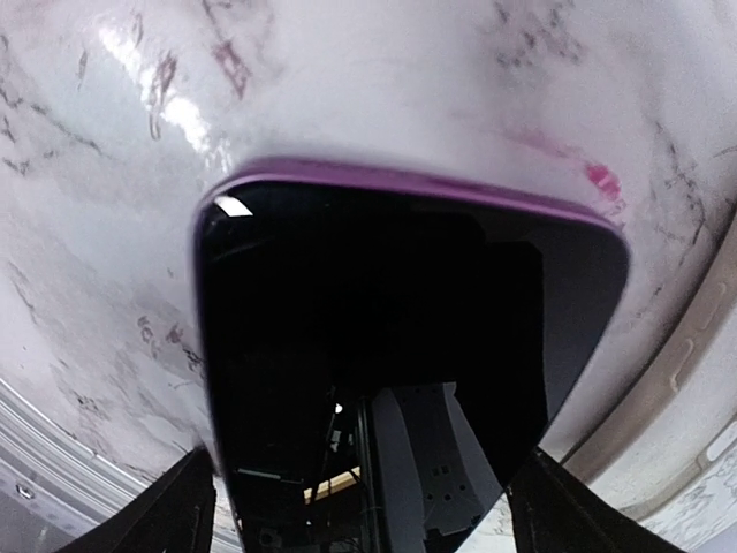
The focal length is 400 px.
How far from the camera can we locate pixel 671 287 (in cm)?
6.8

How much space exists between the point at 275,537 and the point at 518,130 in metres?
0.121

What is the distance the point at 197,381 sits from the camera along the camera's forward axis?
0.076 m

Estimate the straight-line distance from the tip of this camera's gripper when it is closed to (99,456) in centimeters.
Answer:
8.0

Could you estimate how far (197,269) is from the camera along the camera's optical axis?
6.2 cm

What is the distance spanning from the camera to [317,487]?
8.6 cm

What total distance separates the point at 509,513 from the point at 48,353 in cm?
14.7

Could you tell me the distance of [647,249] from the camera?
0.063 meters

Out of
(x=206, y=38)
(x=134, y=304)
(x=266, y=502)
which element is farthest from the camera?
(x=266, y=502)

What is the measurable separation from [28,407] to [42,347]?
3.5cm

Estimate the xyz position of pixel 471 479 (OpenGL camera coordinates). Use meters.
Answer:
(0.028, -0.051, -0.087)

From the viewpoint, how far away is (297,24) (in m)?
0.044

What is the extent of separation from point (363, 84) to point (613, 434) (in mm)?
107

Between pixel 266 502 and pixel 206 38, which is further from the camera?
pixel 266 502

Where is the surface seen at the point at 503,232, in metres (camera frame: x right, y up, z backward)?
(0.022, 0.006, -0.058)

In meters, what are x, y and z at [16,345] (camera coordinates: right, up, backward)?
(-0.085, -0.018, -0.072)

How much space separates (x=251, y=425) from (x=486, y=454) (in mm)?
54

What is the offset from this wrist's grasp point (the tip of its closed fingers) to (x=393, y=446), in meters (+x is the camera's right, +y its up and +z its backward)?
(0.006, 0.016, 0.016)

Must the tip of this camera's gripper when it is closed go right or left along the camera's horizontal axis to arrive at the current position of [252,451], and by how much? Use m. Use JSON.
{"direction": "left", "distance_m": 0.025}

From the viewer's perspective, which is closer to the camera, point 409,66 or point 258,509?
point 409,66

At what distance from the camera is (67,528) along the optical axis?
137mm

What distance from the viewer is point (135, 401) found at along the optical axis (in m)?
0.080

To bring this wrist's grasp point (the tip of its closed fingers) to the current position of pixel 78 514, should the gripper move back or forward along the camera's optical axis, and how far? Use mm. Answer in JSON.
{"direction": "forward", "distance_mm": 30}

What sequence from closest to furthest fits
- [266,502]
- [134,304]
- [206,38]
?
[206,38] → [134,304] → [266,502]

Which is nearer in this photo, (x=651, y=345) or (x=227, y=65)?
(x=227, y=65)

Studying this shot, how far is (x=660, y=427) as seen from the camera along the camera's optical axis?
92mm

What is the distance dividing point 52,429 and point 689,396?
190mm
